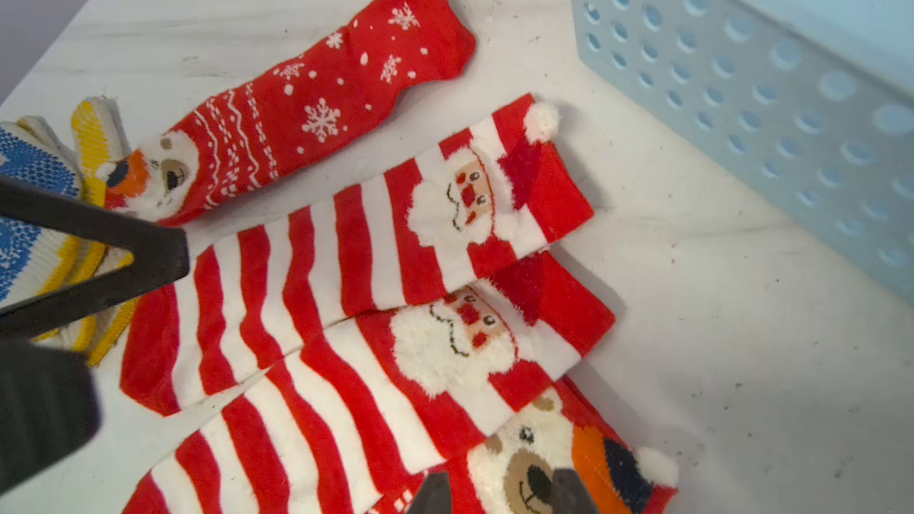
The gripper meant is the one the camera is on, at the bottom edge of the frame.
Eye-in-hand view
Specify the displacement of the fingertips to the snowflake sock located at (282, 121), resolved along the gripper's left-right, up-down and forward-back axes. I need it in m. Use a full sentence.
My fingers reach the snowflake sock located at (282, 121) once I move 0.129 m to the left, 0.052 m up and 0.185 m forward.
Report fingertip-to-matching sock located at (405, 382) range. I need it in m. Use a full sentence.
The gap from the gripper tips to the matching sock located at (405, 382) is around 0.084 m.
